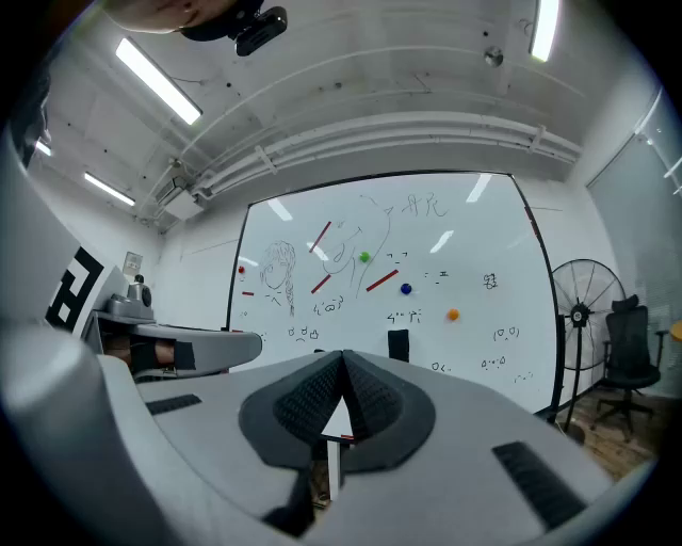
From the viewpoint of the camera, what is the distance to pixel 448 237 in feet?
1.43

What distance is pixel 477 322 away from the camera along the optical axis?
35.1 cm

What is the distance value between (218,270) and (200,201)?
1.65 meters

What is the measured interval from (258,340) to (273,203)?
68.8 cm

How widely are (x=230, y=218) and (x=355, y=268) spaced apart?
2560 millimetres

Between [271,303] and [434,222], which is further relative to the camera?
[271,303]

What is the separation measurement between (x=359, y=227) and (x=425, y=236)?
211 mm

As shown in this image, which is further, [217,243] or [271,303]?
[217,243]

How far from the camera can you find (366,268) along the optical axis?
474mm

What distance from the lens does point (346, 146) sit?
145.4 centimetres

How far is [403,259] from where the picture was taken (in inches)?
17.82

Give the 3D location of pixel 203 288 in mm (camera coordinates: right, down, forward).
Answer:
(-2116, 258, 1971)

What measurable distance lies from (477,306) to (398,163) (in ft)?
5.50

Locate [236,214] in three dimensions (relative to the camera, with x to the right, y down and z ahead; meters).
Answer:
(-1.619, -0.855, 2.097)

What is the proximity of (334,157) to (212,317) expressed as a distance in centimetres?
256.7

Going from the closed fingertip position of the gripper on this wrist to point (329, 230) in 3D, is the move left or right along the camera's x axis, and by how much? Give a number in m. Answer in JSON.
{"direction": "left", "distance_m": 0.039}

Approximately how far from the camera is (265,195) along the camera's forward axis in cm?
193.6

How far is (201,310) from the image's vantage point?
1862 mm

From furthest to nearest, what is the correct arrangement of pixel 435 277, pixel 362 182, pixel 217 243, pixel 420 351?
1. pixel 217 243
2. pixel 362 182
3. pixel 435 277
4. pixel 420 351

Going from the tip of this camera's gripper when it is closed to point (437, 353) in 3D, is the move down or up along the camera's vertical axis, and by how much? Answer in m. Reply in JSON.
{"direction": "down", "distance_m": 0.163}

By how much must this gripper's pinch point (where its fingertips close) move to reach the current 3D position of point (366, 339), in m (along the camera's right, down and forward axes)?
(0.069, 0.134, 0.312)

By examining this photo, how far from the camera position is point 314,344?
0.45 m

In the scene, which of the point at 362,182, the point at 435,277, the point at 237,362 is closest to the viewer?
the point at 237,362

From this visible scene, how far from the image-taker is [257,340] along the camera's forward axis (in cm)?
13.4

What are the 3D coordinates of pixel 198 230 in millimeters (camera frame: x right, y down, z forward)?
(-2780, -781, 2435)

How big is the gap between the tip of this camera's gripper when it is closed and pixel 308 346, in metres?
0.40

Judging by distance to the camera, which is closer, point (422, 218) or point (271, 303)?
point (422, 218)
